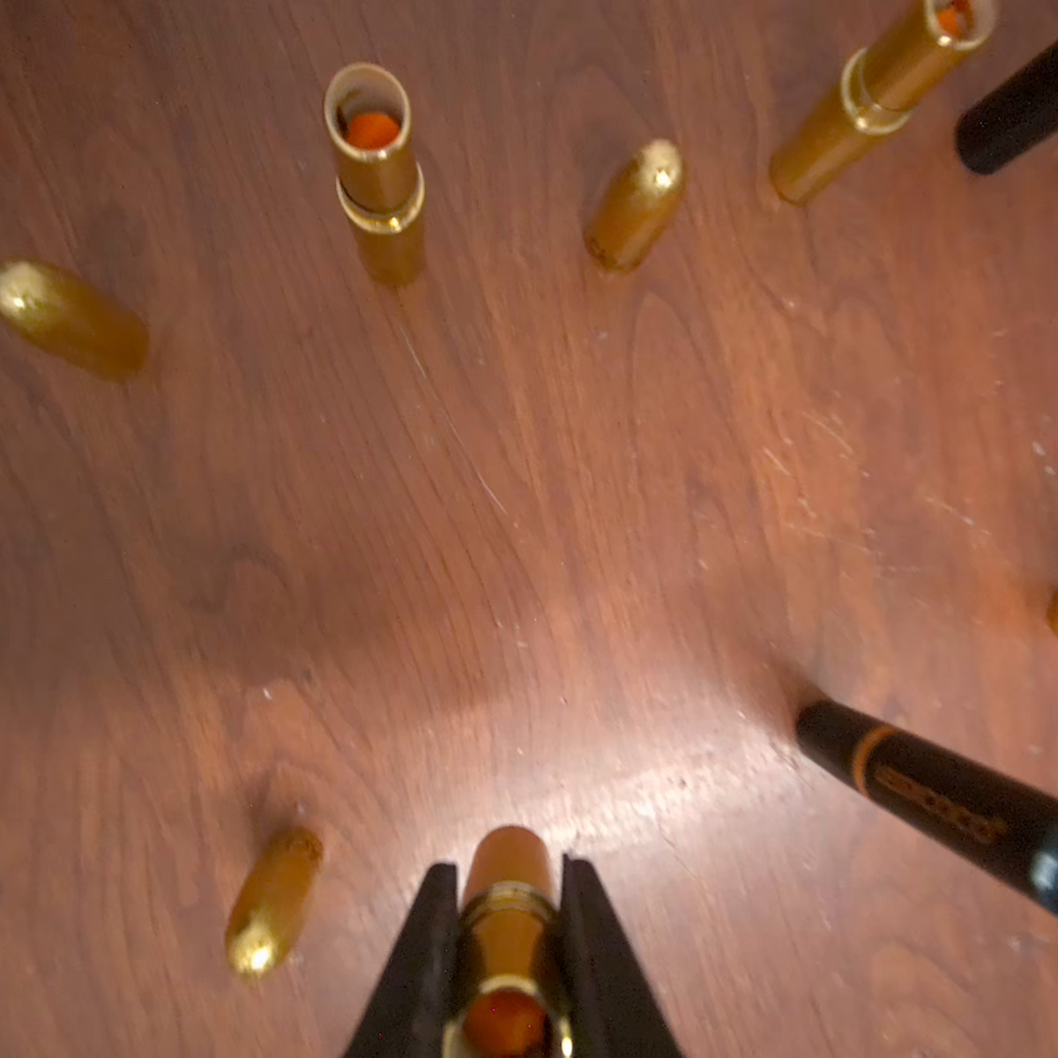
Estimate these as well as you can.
Prompt: Now find how far the gold lipstick at (894, 71) is from the gold cap at (647, 189). Report lengths in centimeters. Round it. Just the number.
Response: 6

Prompt: Tell me the width of the gold cap at (647, 189) in the real world. Report lengths in centimeters. Round it. Just the number.
Response: 2

Prompt: Longest side of the gold cap at (647, 189) — how long, in centimeters? Round it. Just the number.
Response: 4

Prompt: How far is the gold lipstick at (894, 71) from where the picture was taken, in centimeters? Round it. Just the number.
Response: 13

